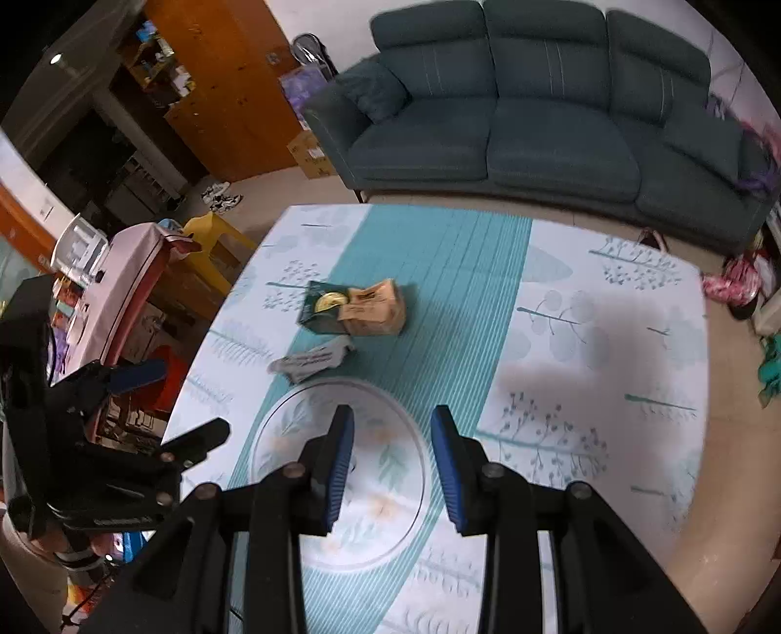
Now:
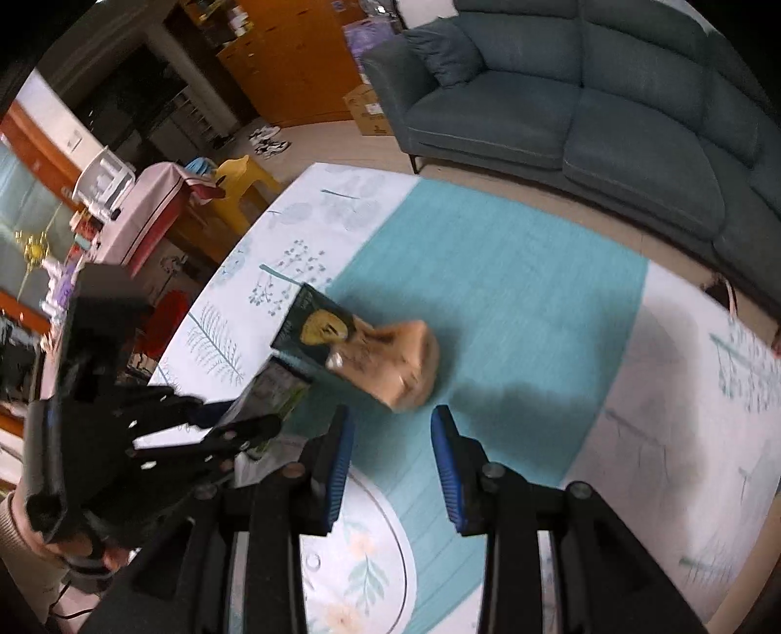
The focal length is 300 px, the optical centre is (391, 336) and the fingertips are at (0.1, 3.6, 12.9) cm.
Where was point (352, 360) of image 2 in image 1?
[354, 309]
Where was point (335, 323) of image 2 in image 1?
[337, 297]
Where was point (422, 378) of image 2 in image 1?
[399, 307]
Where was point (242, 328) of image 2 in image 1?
[263, 326]
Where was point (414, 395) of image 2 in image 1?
[395, 317]
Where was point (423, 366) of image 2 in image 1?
[397, 301]
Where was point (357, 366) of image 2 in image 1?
[358, 310]
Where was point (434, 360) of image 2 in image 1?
[402, 301]
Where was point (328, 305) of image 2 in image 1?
[331, 287]
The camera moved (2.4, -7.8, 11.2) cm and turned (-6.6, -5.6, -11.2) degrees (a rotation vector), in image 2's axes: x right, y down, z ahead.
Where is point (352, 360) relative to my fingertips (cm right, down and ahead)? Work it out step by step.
In image 1: (354, 309)
Lens distortion: small
Corrected for the turn = (354, 309) rotated by (6.6, 5.6, 11.2) degrees = (392, 270)
Shift in y = 270 - 360 = -90 px
Pixels from centre = 270 - 336 = -66 px
Depth = (focal length · move down - pixels from centre · move ahead) / shift = (300 · (-7.8) - (-66) · 11.2) / (-90) = (-2340 - (-739.2)) / (-90) = -1600.8 / (-90) = 17.8 cm
Right of the camera = (x - centre x) · depth / focal length = (352 - 391) · 17.8 / 300 = -2.3 cm
Down from the camera = (y - centre y) · depth / focal length = (360 - 336) · 17.8 / 300 = 1.4 cm
Offset = (right, down, depth) - fingertips = (-2.3, 1.4, 17.8) - (0.1, 3.6, 12.9) = (-2.4, -2.2, 4.9) cm
Is that point where the fingertips would close? no
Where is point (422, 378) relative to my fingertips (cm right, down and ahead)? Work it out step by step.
In image 1: (399, 307)
Lens distortion: small
Corrected for the turn = (399, 307) rotated by (6.6, 5.6, 11.2) degrees = (438, 276)
Shift in y = 276 - 378 = -102 px
Pixels from centre = 276 - 336 = -60 px
Depth = (focal length · move down - pixels from centre · move ahead) / shift = (300 · (-7.8) - (-60) · 11.2) / (-102) = (-2340 - (-672)) / (-102) = -1668 / (-102) = 16.4 cm
Right of the camera = (x - centre x) · depth / focal length = (422 - 391) · 16.4 / 300 = 1.7 cm
Down from the camera = (y - centre y) · depth / focal length = (378 - 336) · 16.4 / 300 = 2.3 cm
Offset = (right, down, depth) - fingertips = (1.7, 2.3, 16.4) - (0.1, 3.6, 12.9) = (1.6, -1.3, 3.5) cm
Is that point where the fingertips would close? no
